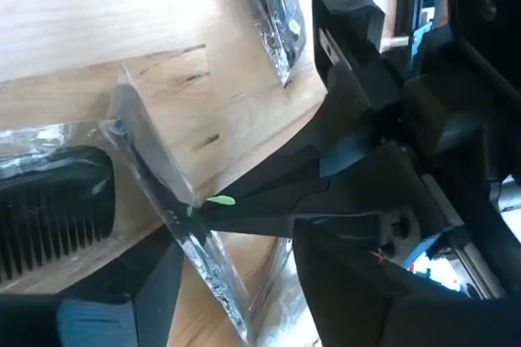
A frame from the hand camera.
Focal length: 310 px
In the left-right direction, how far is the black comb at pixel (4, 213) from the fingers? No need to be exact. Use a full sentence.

Compared with the fingertips, the black comb at pixel (4, 213) sits off to the side by 5 centimetres to the left.

